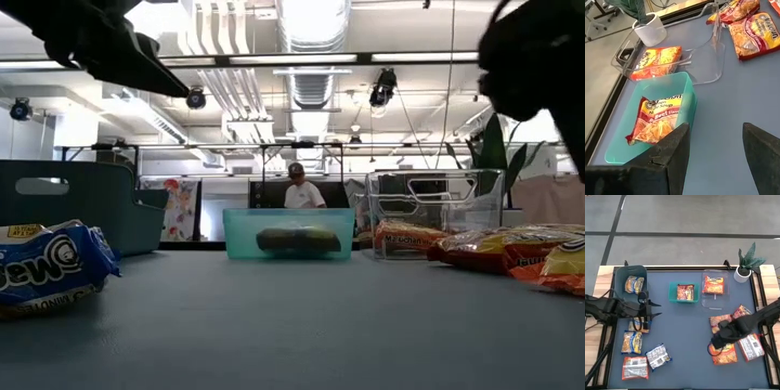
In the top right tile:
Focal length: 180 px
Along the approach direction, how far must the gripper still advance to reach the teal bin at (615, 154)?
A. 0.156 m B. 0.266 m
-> A
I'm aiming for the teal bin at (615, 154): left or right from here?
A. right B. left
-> B
